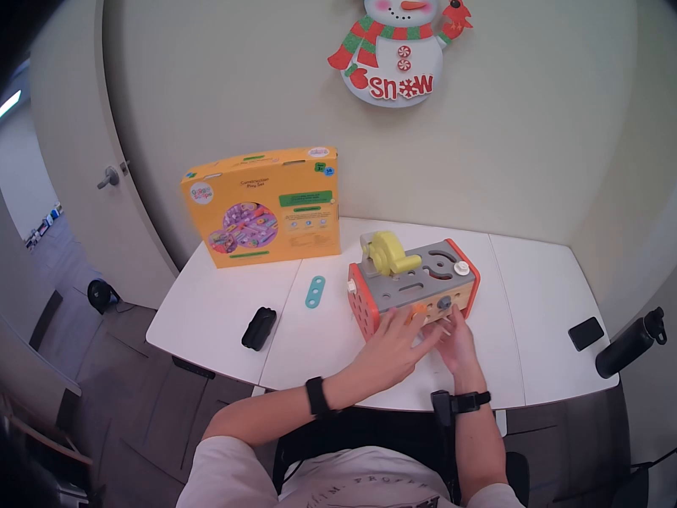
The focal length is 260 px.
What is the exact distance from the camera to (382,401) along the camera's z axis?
47.3 cm

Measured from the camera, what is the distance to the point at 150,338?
577 mm

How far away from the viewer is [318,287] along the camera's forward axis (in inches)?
27.08

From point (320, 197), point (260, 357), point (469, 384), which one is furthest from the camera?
point (320, 197)

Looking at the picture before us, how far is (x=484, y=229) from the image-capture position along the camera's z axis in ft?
2.56

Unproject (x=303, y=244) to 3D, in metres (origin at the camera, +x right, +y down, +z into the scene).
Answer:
(-0.099, -0.027, 0.734)

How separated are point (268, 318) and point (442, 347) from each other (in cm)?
40.6

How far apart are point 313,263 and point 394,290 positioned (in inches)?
13.31

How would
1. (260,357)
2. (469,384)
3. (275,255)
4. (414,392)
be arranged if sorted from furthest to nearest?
(275,255), (260,357), (414,392), (469,384)

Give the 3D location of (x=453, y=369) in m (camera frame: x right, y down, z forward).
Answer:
(0.209, 0.213, 0.413)

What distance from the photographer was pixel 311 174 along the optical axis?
585mm

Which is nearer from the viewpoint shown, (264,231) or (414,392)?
(414,392)

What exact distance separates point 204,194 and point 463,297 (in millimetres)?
662

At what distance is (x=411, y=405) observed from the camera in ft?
1.43

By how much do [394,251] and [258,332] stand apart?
0.40 m

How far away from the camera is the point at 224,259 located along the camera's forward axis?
741 millimetres

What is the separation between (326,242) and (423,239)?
0.30m

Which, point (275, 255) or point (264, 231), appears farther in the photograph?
point (275, 255)

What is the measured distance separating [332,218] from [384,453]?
58.8 cm

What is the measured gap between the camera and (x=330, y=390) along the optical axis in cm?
33.3

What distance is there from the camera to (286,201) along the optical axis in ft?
2.08

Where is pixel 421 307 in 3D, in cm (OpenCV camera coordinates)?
(15.7, 10.2, 46.8)
